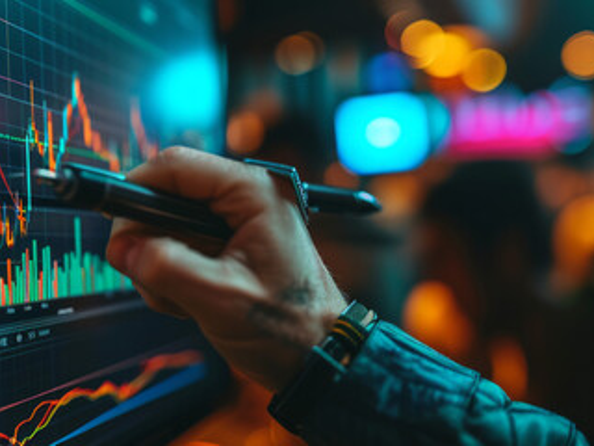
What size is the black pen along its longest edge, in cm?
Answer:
13.7 centimetres
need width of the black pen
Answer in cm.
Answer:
1.2 centimetres
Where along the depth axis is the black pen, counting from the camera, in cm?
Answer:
29.2 centimetres
